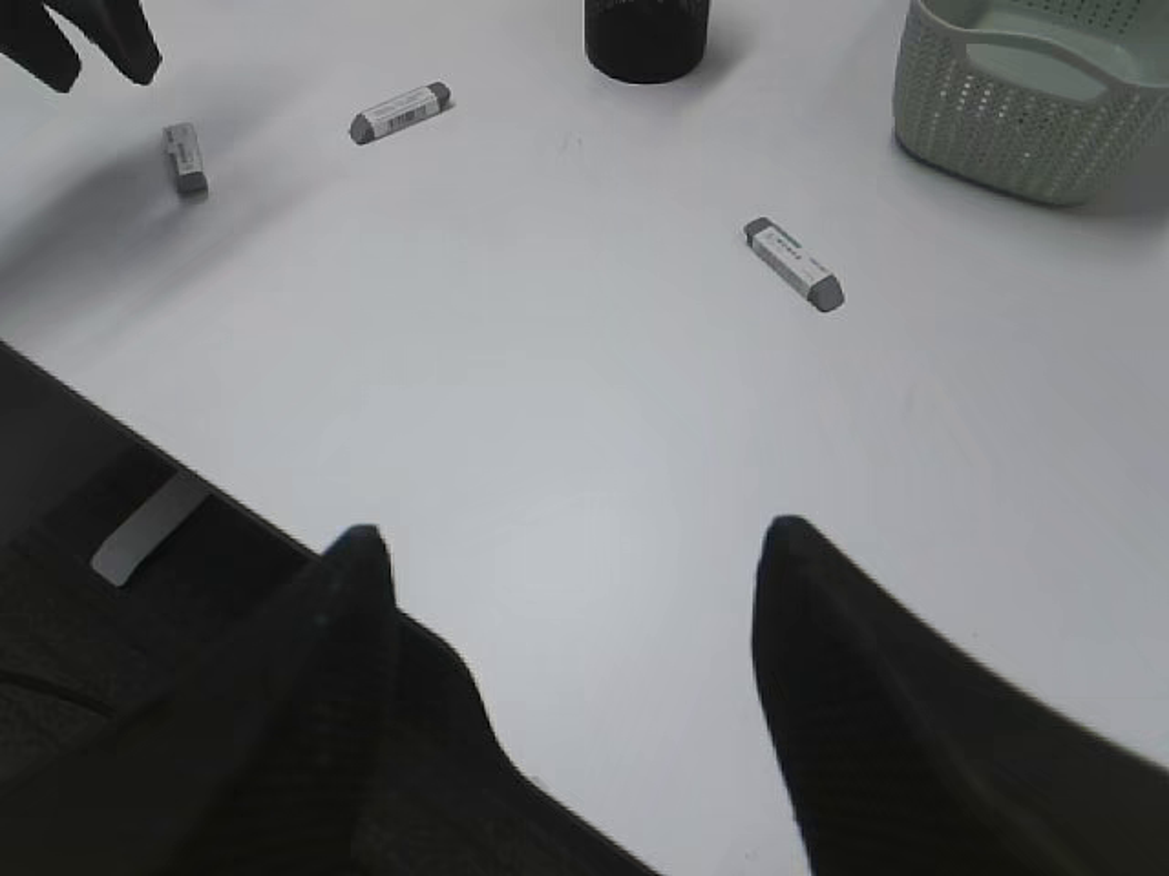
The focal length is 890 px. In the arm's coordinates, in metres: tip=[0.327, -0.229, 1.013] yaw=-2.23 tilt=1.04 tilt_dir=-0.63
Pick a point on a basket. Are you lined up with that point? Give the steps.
Basket: pixel (1029, 99)
Spot straight below the gripper: (599, 865)
Offset right in the image ≈ 0.220 m
Offset up in the image ≈ 0.323 m
Image right, in the arm's axes = (cos(yaw), sin(yaw)) = (cos(-2.23), sin(-2.23)) = (-0.612, -0.790)
Image up, in the arm's axes = (-sin(yaw), cos(yaw)) = (0.790, -0.612)
Move = offset right · image right + offset up · image up = 0.220 · (-0.612, -0.790) + 0.323 · (0.790, -0.612) = (0.121, -0.371) m
Target = tip + move = (0.327, -0.229) + (0.121, -0.371) = (0.448, -0.600) m
Distance to move = √(0.121² + (-0.371)²) = 0.390 m
Lined up (within 0.02 m)? 0.390 ≥ 0.02, so no
